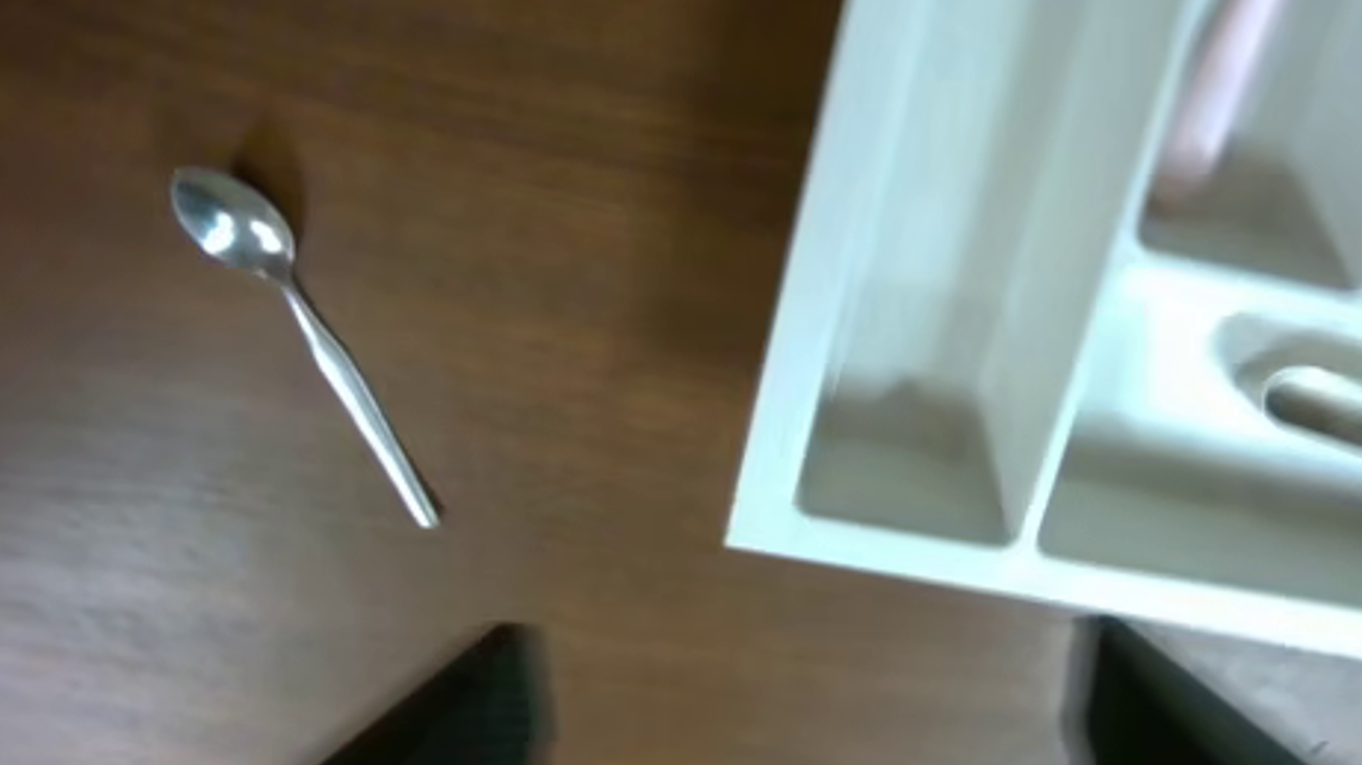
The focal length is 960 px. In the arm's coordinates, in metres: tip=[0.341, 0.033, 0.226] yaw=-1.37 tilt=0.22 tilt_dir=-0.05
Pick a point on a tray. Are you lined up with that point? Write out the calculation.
Tray: pixel (884, 358)
Where the gripper would land: (776, 290)
Gap right in the picture ≈ 0.038 m
Gap up in the picture ≈ -0.034 m
Picture right, in the arm's axes = (cos(yaw), sin(yaw)) = (cos(-1.37), sin(-1.37)) = (0.199, -0.980)
Picture up, in the arm's axes = (-sin(yaw), cos(yaw)) = (0.980, 0.199)
Move = gap right × picture right + gap up × picture up = 0.038 × (0.199, -0.980) + (-0.034) × (0.980, 0.199) = (-0.026, -0.044) m
New position = tip + move = (0.341, 0.033) + (-0.026, -0.044) = (0.315, -0.011) m
Length of the move = √((-0.026)² + (-0.044)²) = 0.051 m
Lined up (within 0.02 m)? 0.051 ≥ 0.02, so no
